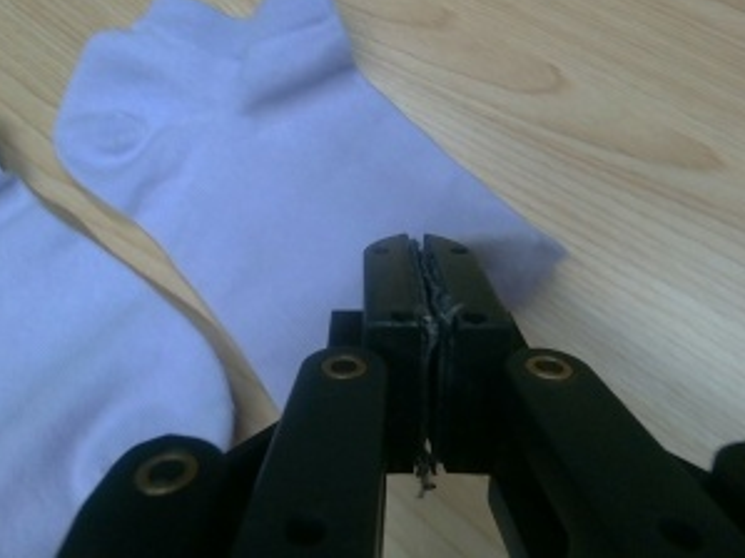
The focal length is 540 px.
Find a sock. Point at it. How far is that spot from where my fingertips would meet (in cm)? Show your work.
Where the fingertips would meet: at (402, 300), depth ~ 11.2 cm
Sock: at (230, 133), depth ~ 16.7 cm
Forward = object depth - fingertip depth = 16.7 - 11.2 = 5.5 cm
Right of the fingertips ~ -4.9 cm
Down from the fingertips ~ -4.8 cm
Straight-line distance = sqrt(forward**2 + right**2 + down**2) = sqrt(5.5**2 + (-4.9)**2 + (-4.8)**2) = 8.8 cm
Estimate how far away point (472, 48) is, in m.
0.173
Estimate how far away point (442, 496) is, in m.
0.137
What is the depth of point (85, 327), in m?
0.155
